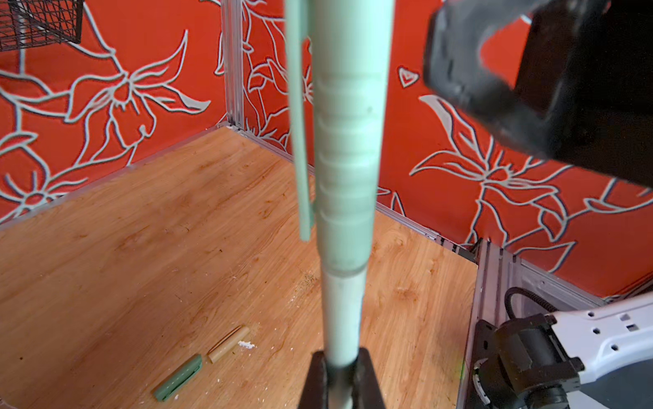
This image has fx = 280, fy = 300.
**what depth is the mint cap at (340,95) at
(Unit: mm)**
I'd estimate 48 millimetres.

**Camera-to-point (212,10) range? (Unit: mm)**
Approximately 647 millimetres.

**Compute the depth of point (85,71) in camera coordinates. (Unit: mm)**
I'd estimate 485 millimetres.

**Find the depth of point (61,368). (Unit: mm)**
Estimated at 339 millimetres.

**What is the distance between point (85,71) and the mint cap at (340,95), measured point to point? (Unit: mm)**
roughly 631 millimetres

**quick q: point (165,90) under 420 millimetres from the cam? Return a boolean.**
false

